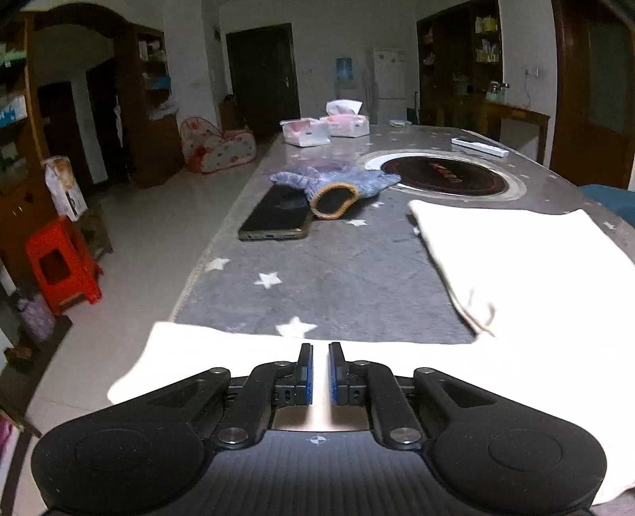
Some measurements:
camera distance: the point at (97, 152) less than the point at (555, 149)? Answer yes or no.
=> no
In three-dimensional space, how far apart are the point at (351, 168) and the point at (366, 252)?
=> 10.1 in
How much further away from here is the point at (146, 103) than the point at (351, 168)?
=> 85.2 in
Find the depth of the point at (135, 385).
=> 6.0 in
Where along the depth axis is the point at (492, 187), counting from the camera?
=> 16.0 in
